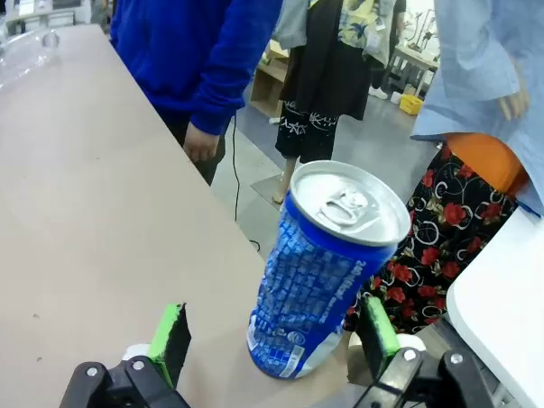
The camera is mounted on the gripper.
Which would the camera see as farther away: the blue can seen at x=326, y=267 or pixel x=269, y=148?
Pixel x=269, y=148.
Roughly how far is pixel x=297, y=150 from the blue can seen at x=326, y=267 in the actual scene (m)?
1.519 metres.
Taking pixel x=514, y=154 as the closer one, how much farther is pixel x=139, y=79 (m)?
0.206 metres.
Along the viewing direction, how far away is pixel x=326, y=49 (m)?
1.233 metres.
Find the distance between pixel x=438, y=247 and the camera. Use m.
0.625 metres.
